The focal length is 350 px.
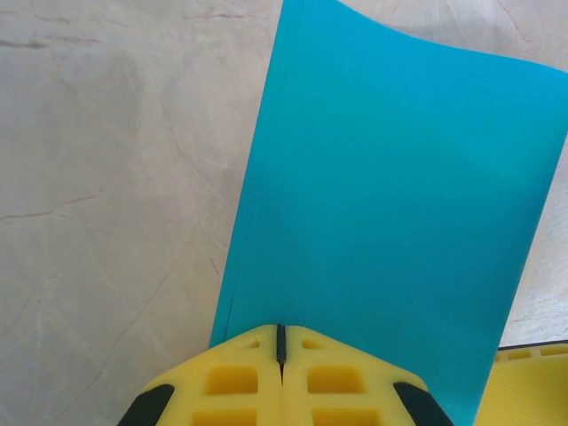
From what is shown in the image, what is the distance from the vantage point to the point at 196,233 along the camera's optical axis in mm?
76

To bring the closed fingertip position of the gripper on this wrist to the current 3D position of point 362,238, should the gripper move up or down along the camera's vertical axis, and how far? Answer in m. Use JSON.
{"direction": "up", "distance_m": 0.028}

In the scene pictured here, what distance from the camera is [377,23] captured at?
0.282 feet

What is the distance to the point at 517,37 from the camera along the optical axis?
0.12 m

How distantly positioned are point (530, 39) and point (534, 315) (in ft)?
0.47

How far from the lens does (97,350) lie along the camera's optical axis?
7.1cm

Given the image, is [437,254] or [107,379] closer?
[107,379]

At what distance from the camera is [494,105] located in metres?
0.11

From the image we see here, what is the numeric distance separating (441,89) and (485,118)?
0.02 meters

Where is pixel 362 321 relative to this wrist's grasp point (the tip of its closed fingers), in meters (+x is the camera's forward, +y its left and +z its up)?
(0.011, -0.024, 0.003)

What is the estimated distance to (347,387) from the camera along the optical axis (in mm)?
71

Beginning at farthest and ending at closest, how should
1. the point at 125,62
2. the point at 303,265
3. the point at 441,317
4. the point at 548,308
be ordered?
the point at 548,308
the point at 441,317
the point at 303,265
the point at 125,62

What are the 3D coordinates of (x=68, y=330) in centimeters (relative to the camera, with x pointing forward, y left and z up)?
(6.7, 4.1, -2.3)

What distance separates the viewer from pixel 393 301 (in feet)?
0.35

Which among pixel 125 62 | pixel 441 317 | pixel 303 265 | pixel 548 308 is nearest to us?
pixel 125 62

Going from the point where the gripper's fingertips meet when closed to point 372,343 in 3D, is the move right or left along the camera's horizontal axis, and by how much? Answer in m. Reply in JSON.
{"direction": "right", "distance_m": 0.028}

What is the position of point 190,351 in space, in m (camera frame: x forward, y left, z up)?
(0.082, 0.021, -0.032)

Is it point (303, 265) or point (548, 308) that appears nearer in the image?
point (303, 265)

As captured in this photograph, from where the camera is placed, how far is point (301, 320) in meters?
0.10

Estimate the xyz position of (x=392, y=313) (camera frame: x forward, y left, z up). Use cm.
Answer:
(10.8, -3.5, -3.1)

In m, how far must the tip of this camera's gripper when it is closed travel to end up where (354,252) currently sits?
0.03

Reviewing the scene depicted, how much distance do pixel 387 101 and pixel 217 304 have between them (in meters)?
0.07

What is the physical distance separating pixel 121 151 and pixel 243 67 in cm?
3.0

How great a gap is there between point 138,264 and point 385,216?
6.6cm

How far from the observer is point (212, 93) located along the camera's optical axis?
70 millimetres
